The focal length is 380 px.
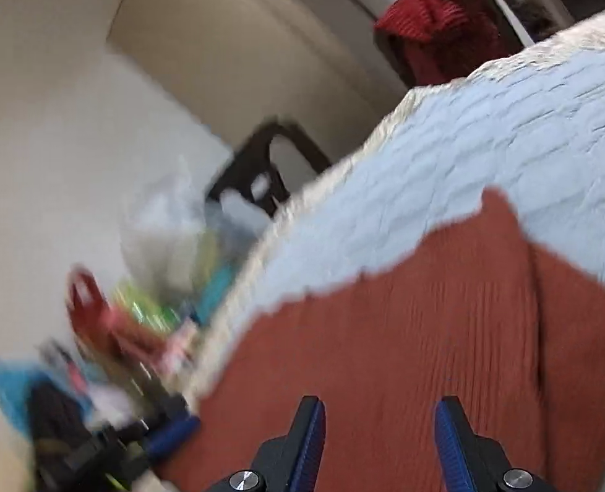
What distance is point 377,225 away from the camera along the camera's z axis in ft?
1.169

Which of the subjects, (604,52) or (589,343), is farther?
(604,52)

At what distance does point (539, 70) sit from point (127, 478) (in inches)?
22.42

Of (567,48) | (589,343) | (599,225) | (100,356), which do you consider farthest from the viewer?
(100,356)

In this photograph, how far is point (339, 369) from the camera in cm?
22.1

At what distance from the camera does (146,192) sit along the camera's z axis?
97.1cm

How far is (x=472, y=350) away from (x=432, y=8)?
943 mm

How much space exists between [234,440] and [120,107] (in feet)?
4.362

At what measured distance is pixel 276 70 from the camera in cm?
115.2

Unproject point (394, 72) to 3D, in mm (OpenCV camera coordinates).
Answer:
(269, -574, 1130)

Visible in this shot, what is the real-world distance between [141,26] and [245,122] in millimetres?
598

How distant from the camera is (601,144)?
17.9 centimetres

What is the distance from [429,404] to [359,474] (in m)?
0.046

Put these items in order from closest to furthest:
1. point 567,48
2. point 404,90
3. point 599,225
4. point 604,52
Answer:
point 599,225, point 604,52, point 567,48, point 404,90

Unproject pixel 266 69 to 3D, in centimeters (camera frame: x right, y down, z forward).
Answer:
(-13.7, -58.2, 116.0)

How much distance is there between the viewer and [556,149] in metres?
0.214

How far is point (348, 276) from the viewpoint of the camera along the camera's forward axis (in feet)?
1.074

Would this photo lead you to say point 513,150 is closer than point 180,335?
Yes

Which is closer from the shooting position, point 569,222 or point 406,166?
point 569,222

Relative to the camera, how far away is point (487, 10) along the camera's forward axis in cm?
74.2

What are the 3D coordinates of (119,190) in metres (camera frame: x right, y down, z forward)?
(-0.588, -0.195, 1.118)

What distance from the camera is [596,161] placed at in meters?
0.175

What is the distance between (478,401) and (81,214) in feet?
3.850
